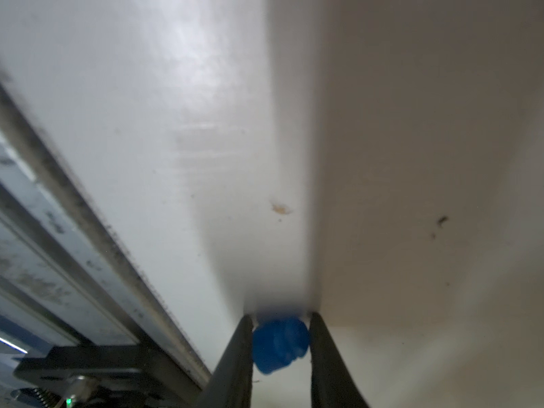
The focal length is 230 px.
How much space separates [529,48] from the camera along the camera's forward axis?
0.038 meters

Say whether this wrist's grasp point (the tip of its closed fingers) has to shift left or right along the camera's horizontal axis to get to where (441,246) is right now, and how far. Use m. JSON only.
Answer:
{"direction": "right", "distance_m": 0.050}

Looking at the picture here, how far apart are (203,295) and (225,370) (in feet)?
0.087

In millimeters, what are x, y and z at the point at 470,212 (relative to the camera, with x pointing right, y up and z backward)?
(54, -2, -61)

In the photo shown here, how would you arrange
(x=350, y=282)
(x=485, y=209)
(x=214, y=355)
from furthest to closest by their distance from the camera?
(x=214, y=355)
(x=350, y=282)
(x=485, y=209)

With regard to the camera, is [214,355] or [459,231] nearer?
[459,231]

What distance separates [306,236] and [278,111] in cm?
3.6

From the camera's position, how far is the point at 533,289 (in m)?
0.086

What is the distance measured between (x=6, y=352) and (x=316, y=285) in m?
0.143

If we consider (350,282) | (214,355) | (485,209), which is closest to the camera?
(485,209)

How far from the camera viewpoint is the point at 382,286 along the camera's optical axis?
8.3 centimetres

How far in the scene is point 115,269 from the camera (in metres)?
0.076

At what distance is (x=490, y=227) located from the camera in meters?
0.065

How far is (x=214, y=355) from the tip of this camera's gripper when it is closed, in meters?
0.054

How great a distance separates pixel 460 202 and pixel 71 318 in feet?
0.467

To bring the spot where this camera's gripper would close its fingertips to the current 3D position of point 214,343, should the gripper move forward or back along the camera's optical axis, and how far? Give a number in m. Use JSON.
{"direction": "forward", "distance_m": 0.022}

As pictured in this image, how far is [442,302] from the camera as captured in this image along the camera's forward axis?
9.1 centimetres

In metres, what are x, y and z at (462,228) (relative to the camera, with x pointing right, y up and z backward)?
(0.055, -0.007, -0.065)

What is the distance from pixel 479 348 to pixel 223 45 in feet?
0.570

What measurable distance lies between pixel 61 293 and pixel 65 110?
7.0 cm

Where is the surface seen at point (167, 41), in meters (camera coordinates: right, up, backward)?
(-0.017, 0.025, -0.037)

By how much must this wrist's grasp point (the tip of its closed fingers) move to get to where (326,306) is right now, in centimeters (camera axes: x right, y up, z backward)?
(2.0, 1.0, 0.3)

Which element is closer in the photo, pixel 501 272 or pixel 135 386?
pixel 501 272

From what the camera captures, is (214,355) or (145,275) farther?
(214,355)

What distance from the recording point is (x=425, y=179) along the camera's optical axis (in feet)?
0.179

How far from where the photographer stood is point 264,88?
0.042m

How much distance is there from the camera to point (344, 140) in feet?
0.158
